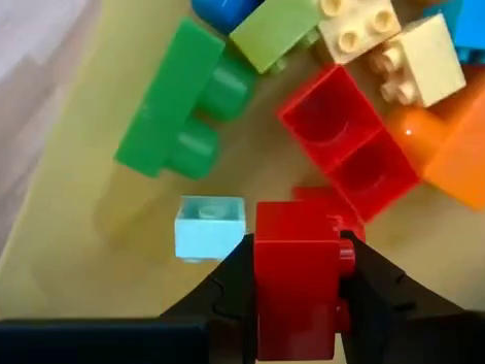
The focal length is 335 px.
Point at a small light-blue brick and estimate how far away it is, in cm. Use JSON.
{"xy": [209, 224], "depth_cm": 15.5}
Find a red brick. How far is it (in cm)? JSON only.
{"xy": [296, 277], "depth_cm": 7.9}
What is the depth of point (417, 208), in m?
0.20
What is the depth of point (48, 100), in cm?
16.1
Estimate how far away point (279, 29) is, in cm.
12.9
